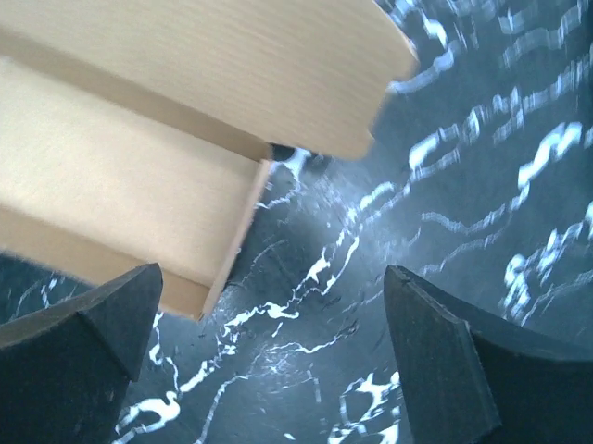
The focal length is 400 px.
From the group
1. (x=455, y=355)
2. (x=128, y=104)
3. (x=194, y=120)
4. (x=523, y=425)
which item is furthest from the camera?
(x=128, y=104)

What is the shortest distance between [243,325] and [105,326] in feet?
0.547

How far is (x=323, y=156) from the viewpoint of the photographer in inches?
10.21

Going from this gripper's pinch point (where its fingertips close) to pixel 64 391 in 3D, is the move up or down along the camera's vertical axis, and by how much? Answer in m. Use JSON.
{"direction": "down", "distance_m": 0.017}

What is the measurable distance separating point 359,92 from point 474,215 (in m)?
0.141

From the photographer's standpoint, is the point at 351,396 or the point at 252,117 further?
the point at 351,396

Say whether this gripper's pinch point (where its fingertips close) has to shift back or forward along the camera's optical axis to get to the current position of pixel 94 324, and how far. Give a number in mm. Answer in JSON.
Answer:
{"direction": "back", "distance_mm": 52}

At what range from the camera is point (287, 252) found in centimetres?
26.2

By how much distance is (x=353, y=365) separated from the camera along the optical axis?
0.267 m

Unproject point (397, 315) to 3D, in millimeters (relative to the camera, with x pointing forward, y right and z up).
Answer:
(130, 33, -31)

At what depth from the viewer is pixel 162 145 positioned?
0.254 metres

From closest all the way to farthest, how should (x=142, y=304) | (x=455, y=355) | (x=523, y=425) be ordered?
(x=523, y=425) → (x=455, y=355) → (x=142, y=304)

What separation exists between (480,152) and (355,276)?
115 millimetres

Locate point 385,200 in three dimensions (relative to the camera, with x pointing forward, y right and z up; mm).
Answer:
(262, 58, 14)

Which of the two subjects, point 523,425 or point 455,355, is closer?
point 523,425

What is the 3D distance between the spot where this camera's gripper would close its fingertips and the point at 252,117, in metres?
0.081

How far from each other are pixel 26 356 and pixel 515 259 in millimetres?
276

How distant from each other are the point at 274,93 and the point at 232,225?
0.102m

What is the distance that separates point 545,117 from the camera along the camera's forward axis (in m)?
0.264

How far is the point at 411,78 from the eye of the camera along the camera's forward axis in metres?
0.259

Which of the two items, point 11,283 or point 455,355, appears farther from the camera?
point 11,283

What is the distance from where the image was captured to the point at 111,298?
0.107m

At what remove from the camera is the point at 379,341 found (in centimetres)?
26.7

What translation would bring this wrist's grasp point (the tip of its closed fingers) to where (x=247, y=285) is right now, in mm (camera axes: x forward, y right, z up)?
(113, -22, -22)

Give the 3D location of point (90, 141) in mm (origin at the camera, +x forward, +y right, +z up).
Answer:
(252, -131, 51)

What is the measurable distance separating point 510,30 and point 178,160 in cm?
22.9

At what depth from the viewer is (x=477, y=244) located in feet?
0.873
